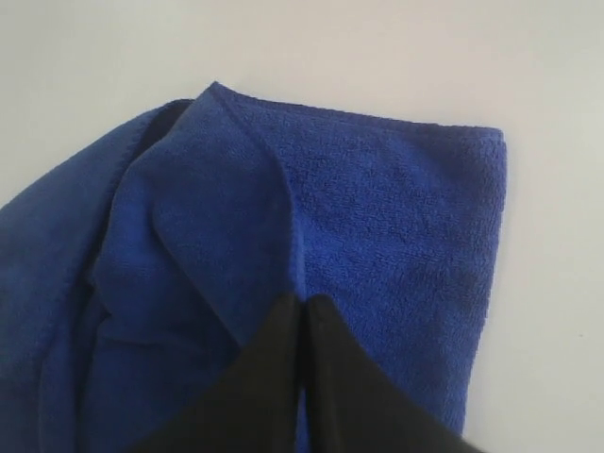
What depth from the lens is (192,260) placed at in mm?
196

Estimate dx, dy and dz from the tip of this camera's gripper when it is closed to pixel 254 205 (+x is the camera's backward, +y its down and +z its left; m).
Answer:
(-0.081, -0.032, 0.020)

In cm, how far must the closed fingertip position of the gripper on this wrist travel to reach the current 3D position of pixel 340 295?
8.3

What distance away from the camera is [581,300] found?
201 millimetres

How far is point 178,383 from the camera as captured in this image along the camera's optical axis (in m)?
0.204

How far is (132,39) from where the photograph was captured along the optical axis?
262mm

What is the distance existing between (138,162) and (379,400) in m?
0.170

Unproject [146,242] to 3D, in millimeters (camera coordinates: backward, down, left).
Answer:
(-208, 16, 69)

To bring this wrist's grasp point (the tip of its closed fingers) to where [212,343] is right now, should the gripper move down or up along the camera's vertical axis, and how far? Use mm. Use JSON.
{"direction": "down", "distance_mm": 28}

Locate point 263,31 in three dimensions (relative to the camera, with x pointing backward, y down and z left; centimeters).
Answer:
(-24.8, -9.2, 2.0)

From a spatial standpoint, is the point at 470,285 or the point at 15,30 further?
the point at 15,30

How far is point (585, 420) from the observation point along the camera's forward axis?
19.4 cm

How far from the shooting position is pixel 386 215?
20.7 centimetres

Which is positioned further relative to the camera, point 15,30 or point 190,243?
point 15,30

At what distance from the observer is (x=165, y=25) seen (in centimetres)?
26.0

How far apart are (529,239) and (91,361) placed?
0.205 m

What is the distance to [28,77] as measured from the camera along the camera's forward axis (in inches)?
10.67

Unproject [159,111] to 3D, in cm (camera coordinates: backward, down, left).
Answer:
(-22.8, -4.6, 6.9)

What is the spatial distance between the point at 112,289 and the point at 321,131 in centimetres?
11.6

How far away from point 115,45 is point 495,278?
233 mm

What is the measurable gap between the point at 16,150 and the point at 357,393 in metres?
0.262

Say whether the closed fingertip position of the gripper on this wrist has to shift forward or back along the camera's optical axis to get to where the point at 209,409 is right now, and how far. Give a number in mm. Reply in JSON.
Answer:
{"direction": "back", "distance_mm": 52}

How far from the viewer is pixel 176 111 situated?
22.8 cm

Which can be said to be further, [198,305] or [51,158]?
[51,158]
